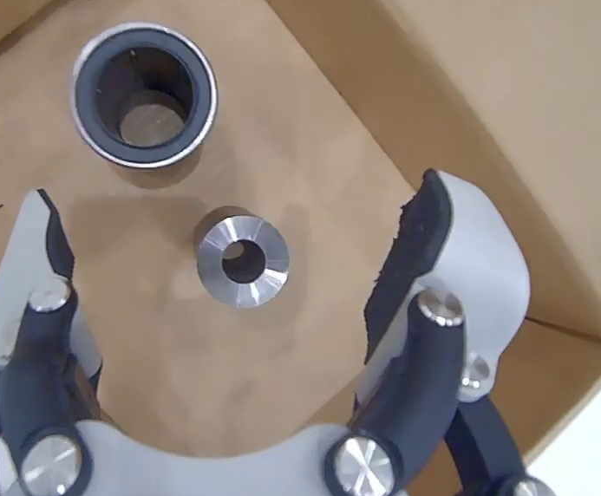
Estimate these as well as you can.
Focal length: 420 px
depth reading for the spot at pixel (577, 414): 20.2cm
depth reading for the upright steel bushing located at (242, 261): 17.1cm
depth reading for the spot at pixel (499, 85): 14.9cm
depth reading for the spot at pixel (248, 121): 20.2cm
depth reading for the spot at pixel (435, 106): 16.4cm
